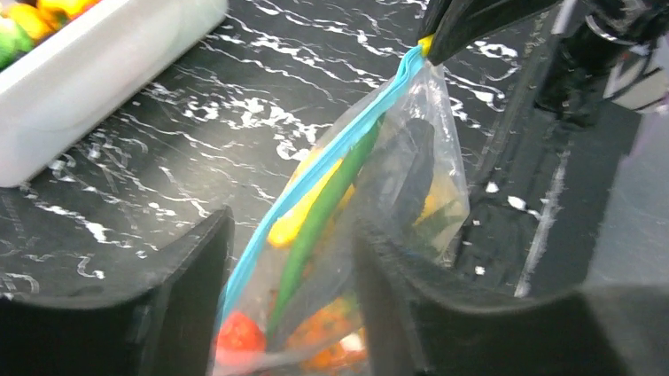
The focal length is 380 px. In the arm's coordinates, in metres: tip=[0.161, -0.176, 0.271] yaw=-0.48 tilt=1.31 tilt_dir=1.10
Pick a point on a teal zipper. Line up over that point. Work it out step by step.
Teal zipper: pixel (377, 107)
Going straight down, the gripper lands at: (298, 299)
Gap right in the picture ≈ 0.051 m
Gap up in the picture ≈ 0.090 m
Picture right, in the arm's axes = (cos(yaw), sin(yaw)) = (cos(-0.48), sin(-0.48)) = (0.887, -0.462)
Picture up, in the arm's axes = (-sin(yaw), cos(yaw)) = (0.462, 0.887)
Move = gap right * picture right + gap up * picture up = 0.051 * (0.887, -0.462) + 0.090 * (0.462, 0.887) = (0.087, 0.056) m
New position = tip + move = (0.161, -0.176) + (0.087, 0.056) = (0.248, -0.120) m
Length of the move = sqrt(0.087^2 + 0.056^2) = 0.103 m
Lined up to begin with (within 0.02 m)? 0.103 >= 0.02, so no
